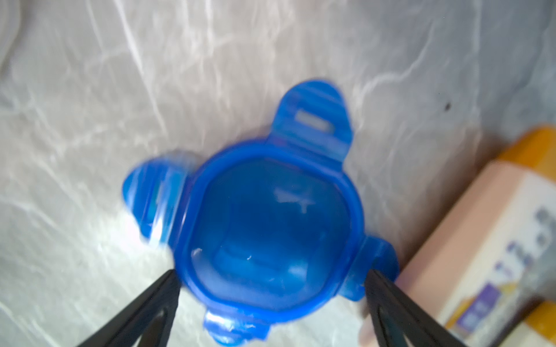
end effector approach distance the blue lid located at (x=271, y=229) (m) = 0.006
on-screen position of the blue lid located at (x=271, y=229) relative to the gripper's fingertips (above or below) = above
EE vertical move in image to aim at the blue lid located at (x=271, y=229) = up
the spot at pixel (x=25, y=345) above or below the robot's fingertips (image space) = below
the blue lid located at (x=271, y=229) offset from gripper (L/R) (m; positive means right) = -0.001
